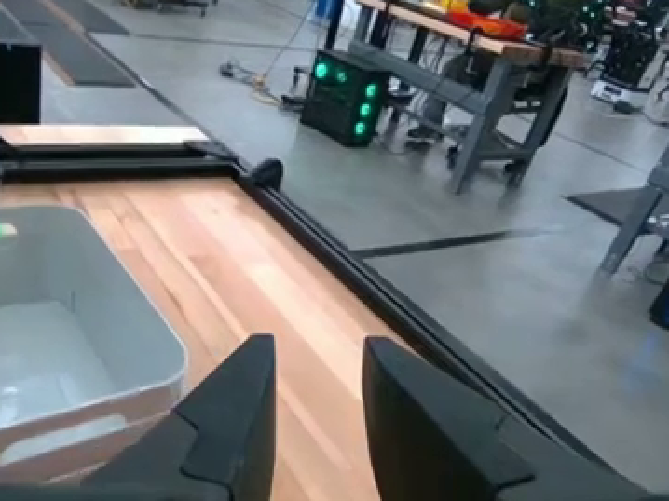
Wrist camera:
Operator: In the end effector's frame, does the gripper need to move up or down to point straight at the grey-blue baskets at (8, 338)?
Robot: down
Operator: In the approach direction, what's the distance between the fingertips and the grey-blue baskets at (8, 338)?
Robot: 12.7 inches
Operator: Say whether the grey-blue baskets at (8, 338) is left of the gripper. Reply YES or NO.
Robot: YES
